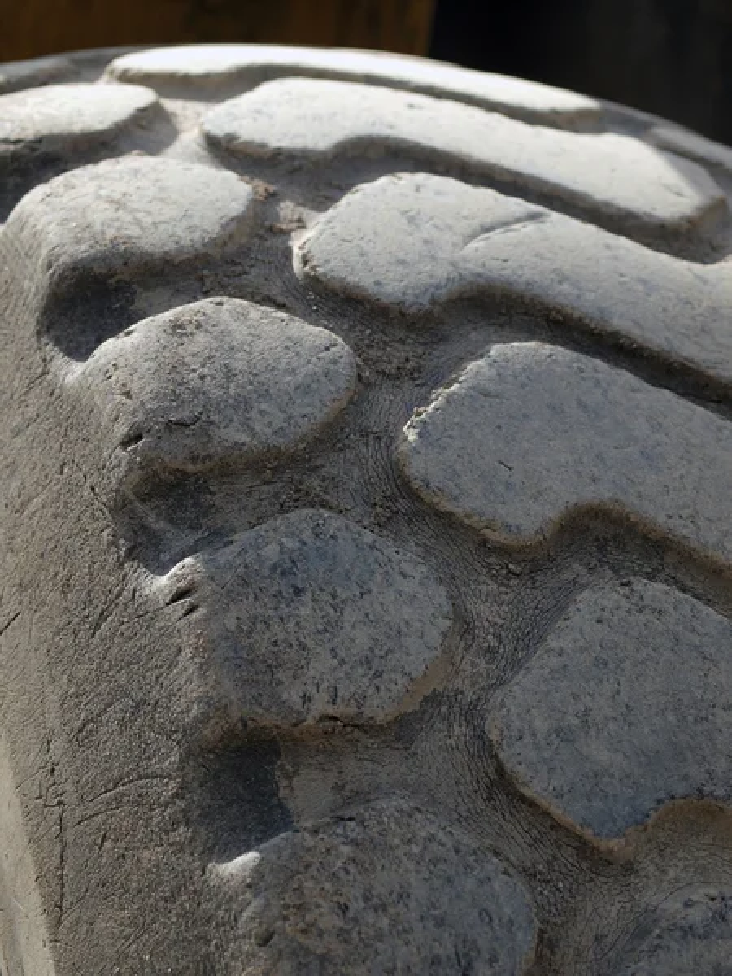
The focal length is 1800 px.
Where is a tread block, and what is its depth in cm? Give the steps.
Position in the image: (472, 147)
Edge pixels: (223, 103), (721, 196)
Apparent size = sqrt((721 - 223)^2 + (196 - 103)^2) = 507 px
Real size ≈ 22.0 cm
Distance = focal length * real size / apparent size = 1800 * 22.0 / 507 = 78.1 cm
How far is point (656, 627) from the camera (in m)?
0.597
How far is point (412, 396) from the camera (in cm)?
64.6
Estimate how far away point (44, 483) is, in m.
0.650
